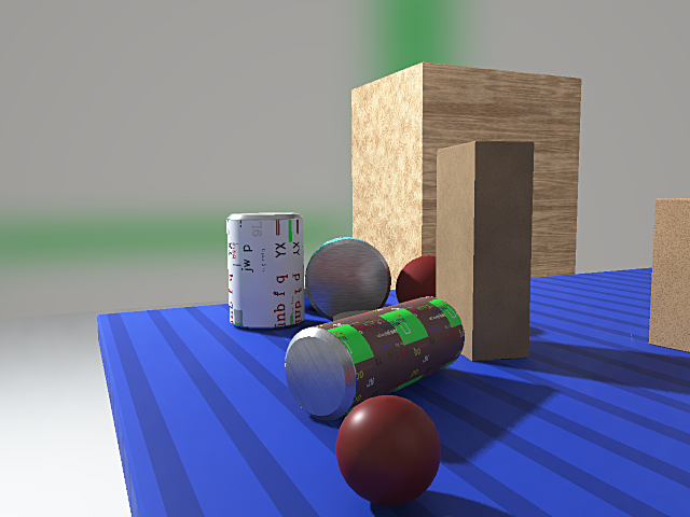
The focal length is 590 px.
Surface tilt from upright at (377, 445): 27°
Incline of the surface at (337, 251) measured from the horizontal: 89°
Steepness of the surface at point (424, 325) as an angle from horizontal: 52°
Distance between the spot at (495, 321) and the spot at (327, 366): 17.7 centimeters
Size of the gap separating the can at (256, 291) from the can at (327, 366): 14.7 centimeters
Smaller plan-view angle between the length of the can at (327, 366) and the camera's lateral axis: 52°
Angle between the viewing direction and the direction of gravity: 84°
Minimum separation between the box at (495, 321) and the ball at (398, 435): 19.5 centimeters
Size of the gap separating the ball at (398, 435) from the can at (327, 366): 5.1 centimeters
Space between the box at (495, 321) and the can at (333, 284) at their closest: 6.8 centimeters
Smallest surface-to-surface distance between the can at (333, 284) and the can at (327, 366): 13.1 centimeters
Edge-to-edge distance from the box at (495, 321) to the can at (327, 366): 2.8 centimeters
